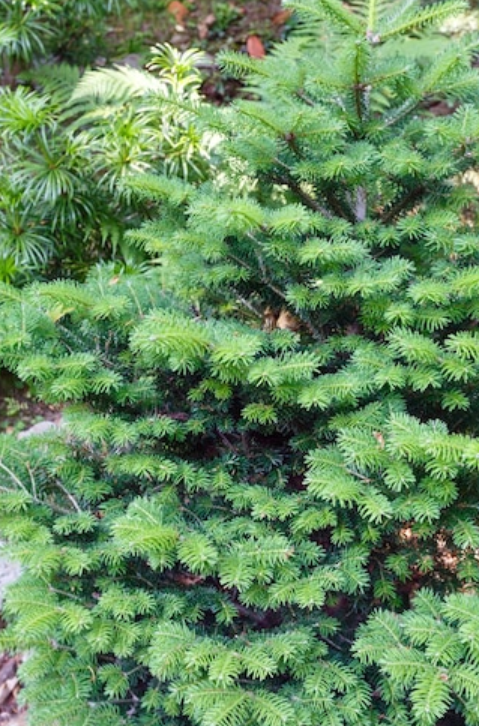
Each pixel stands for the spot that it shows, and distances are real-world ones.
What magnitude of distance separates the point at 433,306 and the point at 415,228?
0.74 ft

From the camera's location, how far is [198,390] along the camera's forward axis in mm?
2030

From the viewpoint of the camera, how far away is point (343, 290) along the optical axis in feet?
6.18

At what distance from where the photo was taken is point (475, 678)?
62.6 inches

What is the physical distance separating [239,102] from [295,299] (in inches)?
21.4

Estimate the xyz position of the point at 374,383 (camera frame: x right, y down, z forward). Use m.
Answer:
(0.34, 0.05, 1.83)

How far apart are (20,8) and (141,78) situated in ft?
2.26

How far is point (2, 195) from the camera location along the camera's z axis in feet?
10.8

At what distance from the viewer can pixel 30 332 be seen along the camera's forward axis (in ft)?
6.69

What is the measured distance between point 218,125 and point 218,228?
354 mm

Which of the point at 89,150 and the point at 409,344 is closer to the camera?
the point at 409,344

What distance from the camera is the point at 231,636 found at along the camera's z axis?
201cm

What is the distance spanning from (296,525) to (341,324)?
60cm

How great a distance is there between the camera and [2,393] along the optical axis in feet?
12.0

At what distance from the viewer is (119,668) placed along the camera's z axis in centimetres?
202

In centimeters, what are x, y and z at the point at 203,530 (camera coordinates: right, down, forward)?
(-9, 43, 193)

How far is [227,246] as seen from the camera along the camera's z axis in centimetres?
200

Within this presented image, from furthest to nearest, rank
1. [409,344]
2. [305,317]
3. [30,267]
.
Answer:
[30,267] > [305,317] > [409,344]

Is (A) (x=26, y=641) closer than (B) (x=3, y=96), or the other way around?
(A) (x=26, y=641)

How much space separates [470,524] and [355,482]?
1.16 feet

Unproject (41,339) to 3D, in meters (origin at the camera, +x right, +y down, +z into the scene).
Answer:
(-0.55, -0.07, 2.07)

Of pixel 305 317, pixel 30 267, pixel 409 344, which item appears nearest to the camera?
pixel 409 344

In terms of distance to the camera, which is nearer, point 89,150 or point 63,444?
point 63,444
